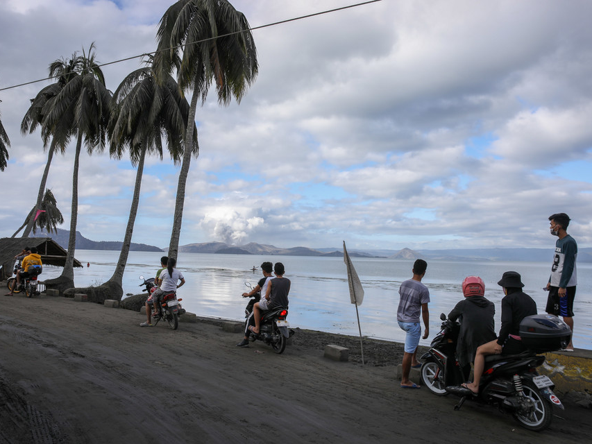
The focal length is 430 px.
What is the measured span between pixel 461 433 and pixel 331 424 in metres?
1.33

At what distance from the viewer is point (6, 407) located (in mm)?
4309

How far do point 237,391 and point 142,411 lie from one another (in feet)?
4.27

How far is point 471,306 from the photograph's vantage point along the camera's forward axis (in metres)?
5.21

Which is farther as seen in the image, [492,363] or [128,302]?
[128,302]

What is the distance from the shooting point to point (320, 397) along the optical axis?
5.35 meters

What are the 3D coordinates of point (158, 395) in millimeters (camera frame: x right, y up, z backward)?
(-1605, -2029, -4947)

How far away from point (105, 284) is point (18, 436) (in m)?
15.7

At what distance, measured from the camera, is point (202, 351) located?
7.88 meters

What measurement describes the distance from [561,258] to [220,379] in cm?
508

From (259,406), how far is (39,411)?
2.24 meters

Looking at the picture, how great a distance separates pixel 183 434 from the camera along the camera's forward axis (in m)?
3.88

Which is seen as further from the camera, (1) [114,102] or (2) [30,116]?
(2) [30,116]

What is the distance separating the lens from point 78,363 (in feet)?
20.6

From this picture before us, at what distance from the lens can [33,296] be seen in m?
16.8

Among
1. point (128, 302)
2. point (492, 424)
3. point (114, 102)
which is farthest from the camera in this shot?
point (114, 102)

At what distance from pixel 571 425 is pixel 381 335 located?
31.1ft

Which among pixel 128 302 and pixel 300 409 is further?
pixel 128 302

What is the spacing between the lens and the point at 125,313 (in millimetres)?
12871

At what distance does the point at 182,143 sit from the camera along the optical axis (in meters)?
20.4

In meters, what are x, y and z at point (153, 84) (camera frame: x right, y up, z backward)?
(-6.49, 6.24, -19.30)

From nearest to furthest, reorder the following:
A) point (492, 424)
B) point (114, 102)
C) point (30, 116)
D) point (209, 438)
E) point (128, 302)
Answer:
1. point (209, 438)
2. point (492, 424)
3. point (128, 302)
4. point (114, 102)
5. point (30, 116)

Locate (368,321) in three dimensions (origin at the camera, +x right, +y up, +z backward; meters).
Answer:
(2.96, -4.06, -17.50)
